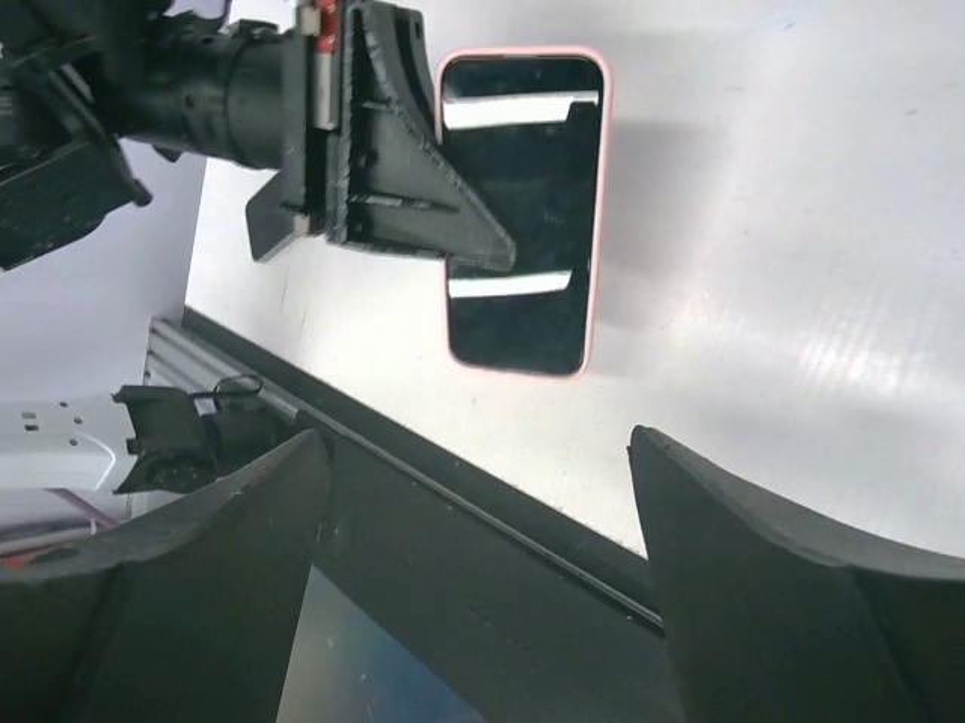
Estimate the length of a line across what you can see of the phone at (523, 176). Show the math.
True size ≈ 14.5 cm
Endpoints: (523, 48), (523, 372)
Size in pixels = 372 - 48 = 324 px
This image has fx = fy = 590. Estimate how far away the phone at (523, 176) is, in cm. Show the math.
Depth = focal length × true size / size in pixels = 590 × 14.5 / 324 = 26.4 cm
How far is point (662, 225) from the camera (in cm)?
34.1
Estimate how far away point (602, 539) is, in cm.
36.4
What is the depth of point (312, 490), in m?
0.135
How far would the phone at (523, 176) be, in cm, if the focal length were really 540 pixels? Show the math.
Depth = focal length × true size / size in pixels = 540 × 14.5 / 324 = 24.2 cm
